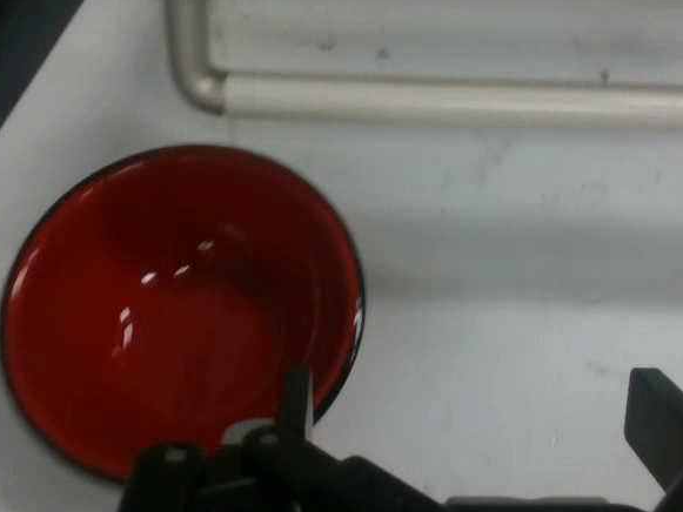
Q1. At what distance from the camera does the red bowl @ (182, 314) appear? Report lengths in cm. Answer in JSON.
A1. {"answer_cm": 36.1}

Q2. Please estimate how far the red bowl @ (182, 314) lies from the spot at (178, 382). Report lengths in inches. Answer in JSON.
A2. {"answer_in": 1.4}

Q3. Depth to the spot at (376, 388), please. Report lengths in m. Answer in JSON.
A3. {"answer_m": 0.351}

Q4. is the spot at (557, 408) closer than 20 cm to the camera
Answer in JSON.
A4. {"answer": false}

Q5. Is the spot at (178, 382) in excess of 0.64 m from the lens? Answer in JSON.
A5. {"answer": false}

